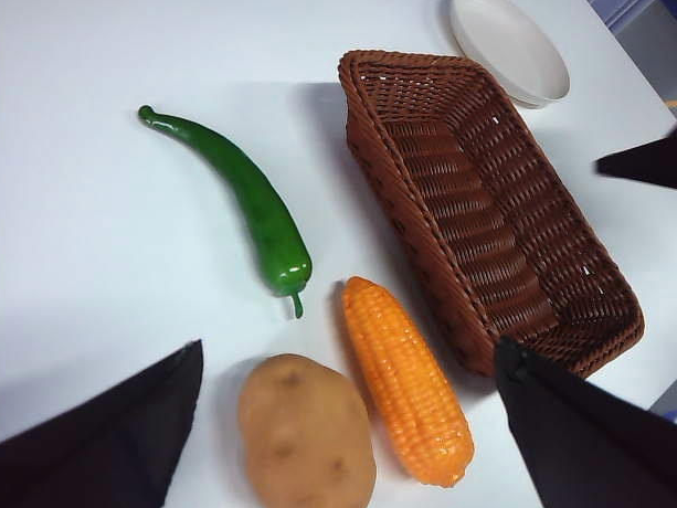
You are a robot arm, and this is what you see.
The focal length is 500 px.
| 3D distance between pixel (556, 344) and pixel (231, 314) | 24 cm |
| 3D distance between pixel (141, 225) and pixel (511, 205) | 32 cm |
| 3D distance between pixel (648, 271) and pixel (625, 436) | 61 cm |
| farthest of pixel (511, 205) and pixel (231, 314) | pixel (511, 205) |
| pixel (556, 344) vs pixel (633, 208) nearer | pixel (556, 344) |
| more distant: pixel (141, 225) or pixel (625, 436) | pixel (141, 225) |
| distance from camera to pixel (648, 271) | 60 cm |
